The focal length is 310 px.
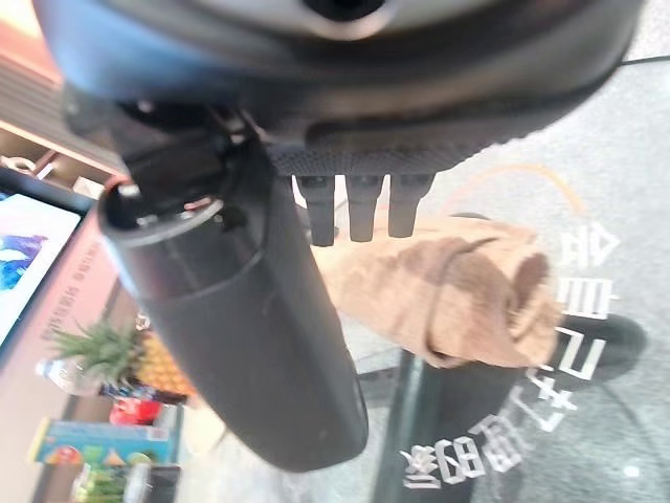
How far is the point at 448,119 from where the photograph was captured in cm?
5.4

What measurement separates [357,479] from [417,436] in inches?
2.68

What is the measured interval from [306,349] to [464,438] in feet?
0.566

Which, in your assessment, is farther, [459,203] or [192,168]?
[459,203]

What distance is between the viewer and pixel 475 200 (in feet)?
0.827

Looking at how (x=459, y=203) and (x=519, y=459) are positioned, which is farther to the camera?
(x=459, y=203)

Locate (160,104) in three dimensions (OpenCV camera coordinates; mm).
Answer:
(-28, -25, 51)

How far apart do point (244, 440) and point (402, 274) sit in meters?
0.128

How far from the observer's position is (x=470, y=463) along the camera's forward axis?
0.181 metres

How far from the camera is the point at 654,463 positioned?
0.126 meters

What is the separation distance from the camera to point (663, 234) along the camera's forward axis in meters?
0.155

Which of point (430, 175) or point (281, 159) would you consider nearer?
point (281, 159)

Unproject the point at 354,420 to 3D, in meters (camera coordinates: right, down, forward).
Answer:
(0.005, 0.041, 0.080)

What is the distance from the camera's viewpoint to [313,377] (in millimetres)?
70

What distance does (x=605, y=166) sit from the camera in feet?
0.631

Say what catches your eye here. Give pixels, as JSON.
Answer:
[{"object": "cloth", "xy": [460, 284]}]

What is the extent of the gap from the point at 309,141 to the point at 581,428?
0.602 ft

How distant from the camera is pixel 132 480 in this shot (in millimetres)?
479
